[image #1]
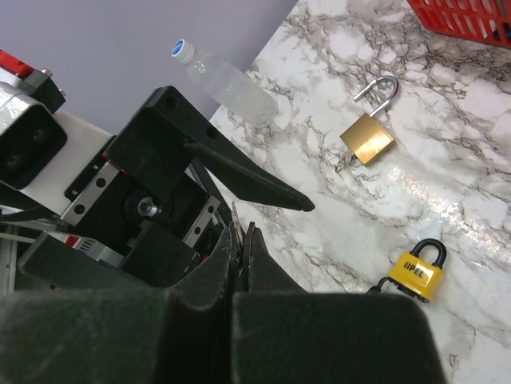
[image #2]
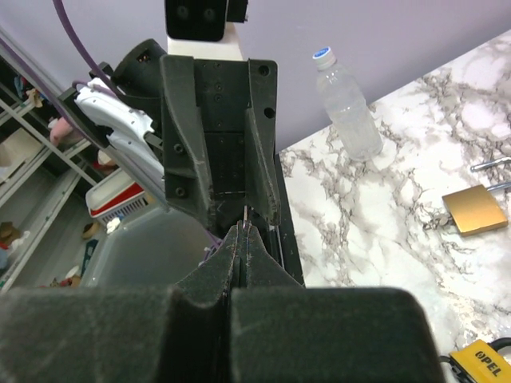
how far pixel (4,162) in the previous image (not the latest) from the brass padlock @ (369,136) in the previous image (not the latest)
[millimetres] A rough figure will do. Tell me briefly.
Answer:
I get 398 mm.
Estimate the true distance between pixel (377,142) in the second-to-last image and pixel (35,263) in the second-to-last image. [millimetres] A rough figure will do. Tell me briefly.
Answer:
Just about 393 mm.
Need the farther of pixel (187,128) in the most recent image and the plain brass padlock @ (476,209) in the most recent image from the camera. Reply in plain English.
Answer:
The plain brass padlock @ (476,209) in the most recent image, I'd say.
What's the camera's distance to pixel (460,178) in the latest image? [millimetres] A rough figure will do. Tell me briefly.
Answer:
Roughly 445 mm.
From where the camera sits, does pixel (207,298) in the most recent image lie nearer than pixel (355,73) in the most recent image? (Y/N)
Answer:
Y
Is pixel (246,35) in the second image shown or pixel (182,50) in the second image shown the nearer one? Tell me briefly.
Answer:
Going with pixel (182,50) in the second image shown.
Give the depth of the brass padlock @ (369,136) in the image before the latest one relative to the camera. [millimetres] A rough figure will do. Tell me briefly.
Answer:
430 mm or so.
